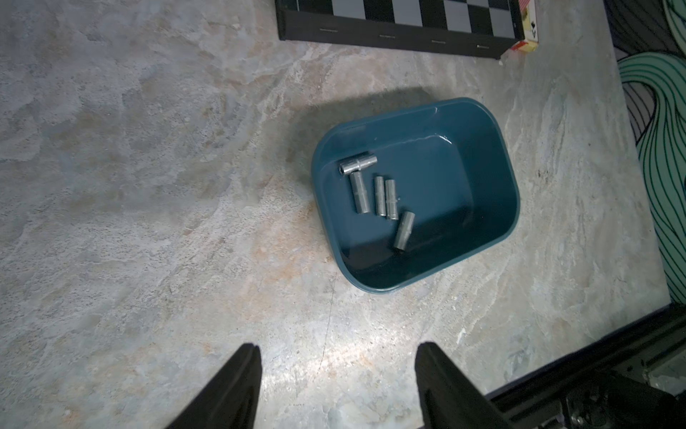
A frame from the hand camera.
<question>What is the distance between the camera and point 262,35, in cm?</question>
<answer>The depth is 29.0 cm.</answer>
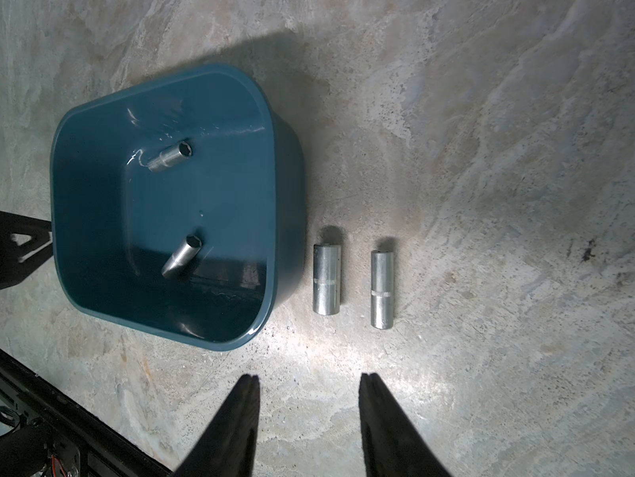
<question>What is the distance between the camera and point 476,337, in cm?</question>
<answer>The depth is 16.9 cm.</answer>
